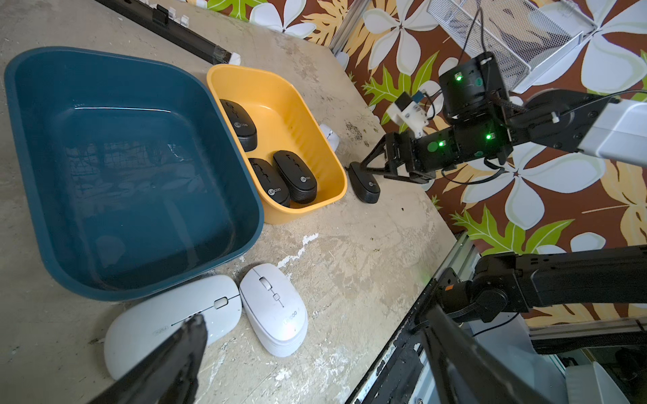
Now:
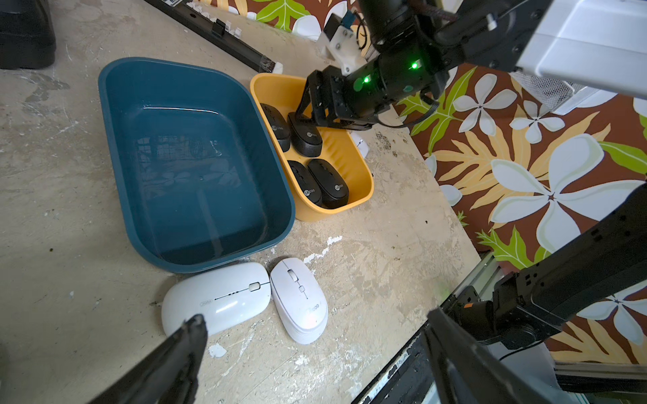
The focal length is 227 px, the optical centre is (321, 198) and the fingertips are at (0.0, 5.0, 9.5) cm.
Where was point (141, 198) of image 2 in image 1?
[74, 216]
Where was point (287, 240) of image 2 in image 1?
[258, 245]
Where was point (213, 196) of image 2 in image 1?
[182, 205]
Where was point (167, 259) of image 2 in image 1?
[111, 285]
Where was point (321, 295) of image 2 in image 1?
[299, 300]
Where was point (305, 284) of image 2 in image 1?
[280, 291]
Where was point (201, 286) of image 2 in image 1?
[154, 311]
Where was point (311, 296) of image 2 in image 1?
[287, 304]
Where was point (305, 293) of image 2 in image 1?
[280, 301]
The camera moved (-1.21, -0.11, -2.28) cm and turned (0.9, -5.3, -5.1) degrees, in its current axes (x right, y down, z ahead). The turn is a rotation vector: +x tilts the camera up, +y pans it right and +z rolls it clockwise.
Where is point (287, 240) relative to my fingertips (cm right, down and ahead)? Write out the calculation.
Same point in image 1: (258, 245)
Lens distortion: small
Corrected for the turn = (258, 245) rotated by (-0.9, 5.3, 5.1) degrees = (276, 243)
Disparity in x = 276 - 287 = -11 px
Pixels from centre = 276 - 321 = -45 px
Depth = (focal length * move right - pixels from centre * move ahead) / disparity = (227 * (-1.21) - (-45) * (-2.28)) / (-11) = (-274.67 - 102.6) / (-11) = -377.27 / (-11) = 34.3 cm
Right of the camera: about -5.1 cm
Down from the camera: about 6.0 cm
Offset = (right, down, depth) - fingertips = (-5.1, 6.0, 34.3) - (0.0, 5.0, 9.5) = (-5.1, 1.0, 24.8) cm
Between the fingers? no
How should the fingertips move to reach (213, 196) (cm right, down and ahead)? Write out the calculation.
Same point in image 1: (182, 205)
Lens distortion: small
Corrected for the turn = (182, 205) rotated by (-0.9, 5.3, 5.1) degrees = (209, 197)
Disparity in x = 209 - 213 = -4 px, too small to triangulate
Estimated depth: about 29.9 cm
Right of the camera = (x - centre x) * depth / focal length = (213 - 321) * 29.9 / 227 = -14.2 cm
Down from the camera = (y - centre y) * depth / focal length = (196 - 198) * 29.9 / 227 = -0.3 cm
Offset = (right, down, depth) - fingertips = (-14.2, -0.3, 29.9) - (0.0, 5.0, 9.5) = (-14.2, -5.3, 20.4) cm
Between the fingers? no
